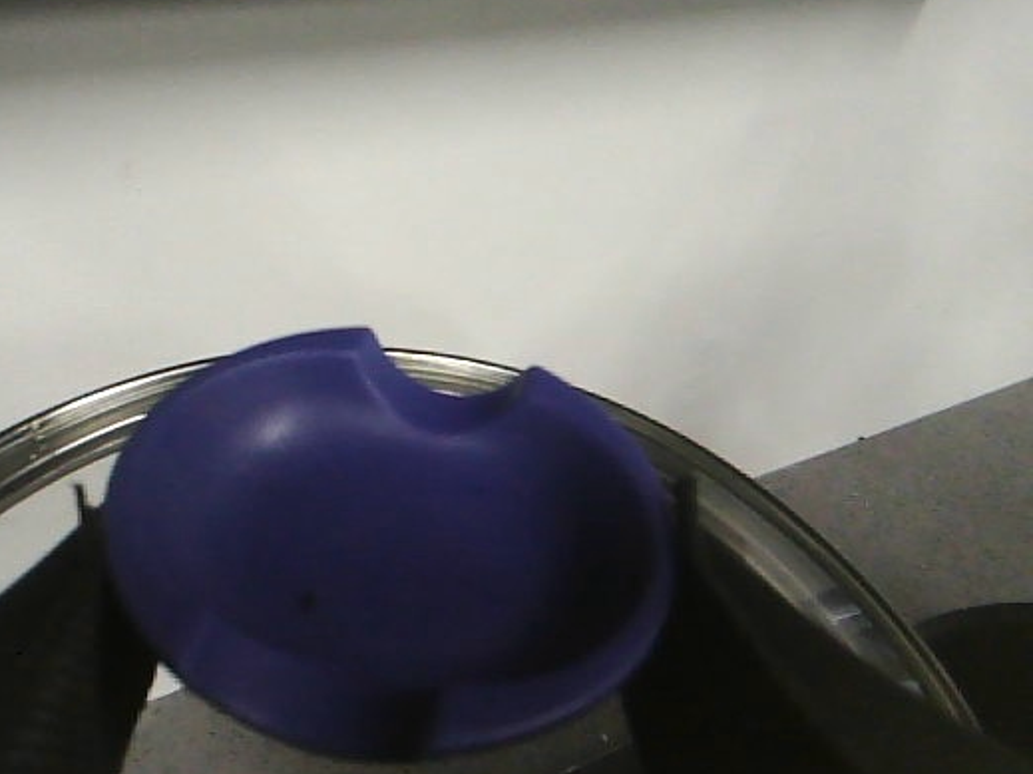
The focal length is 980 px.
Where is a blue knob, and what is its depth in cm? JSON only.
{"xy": [389, 568], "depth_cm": 11.3}
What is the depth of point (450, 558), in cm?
11.4
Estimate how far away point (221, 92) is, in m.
0.300
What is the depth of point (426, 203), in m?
0.354
